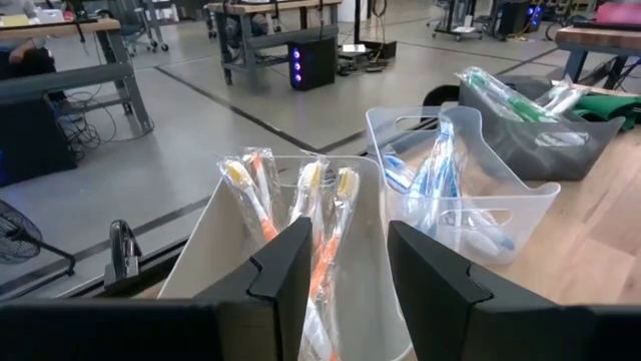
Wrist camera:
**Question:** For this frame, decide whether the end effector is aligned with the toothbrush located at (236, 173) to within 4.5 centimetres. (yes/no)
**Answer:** No.

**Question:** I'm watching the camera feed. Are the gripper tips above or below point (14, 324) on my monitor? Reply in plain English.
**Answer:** In the shot, the gripper tips are above point (14, 324).

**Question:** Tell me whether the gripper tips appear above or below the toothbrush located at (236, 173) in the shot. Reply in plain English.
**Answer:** The gripper tips appear below the toothbrush located at (236, 173) in the shot.

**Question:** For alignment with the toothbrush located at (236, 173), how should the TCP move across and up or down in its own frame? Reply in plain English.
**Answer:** Move the gripper 8.2 centimetres left and 3.0 centimetres down.

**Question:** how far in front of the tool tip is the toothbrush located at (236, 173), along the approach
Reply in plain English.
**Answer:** 16.0 centimetres along the approach axis.

